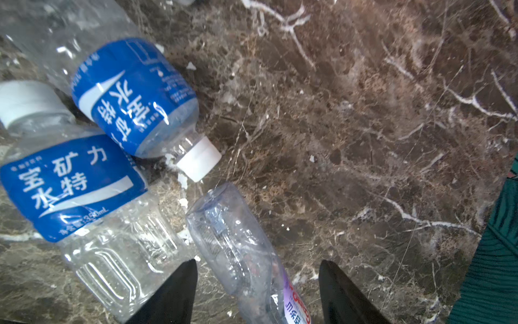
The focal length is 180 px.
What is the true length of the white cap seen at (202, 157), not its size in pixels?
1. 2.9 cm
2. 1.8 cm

1. 2.9 cm

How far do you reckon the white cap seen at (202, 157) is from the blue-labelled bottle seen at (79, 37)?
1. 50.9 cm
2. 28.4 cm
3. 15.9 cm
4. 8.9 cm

4. 8.9 cm

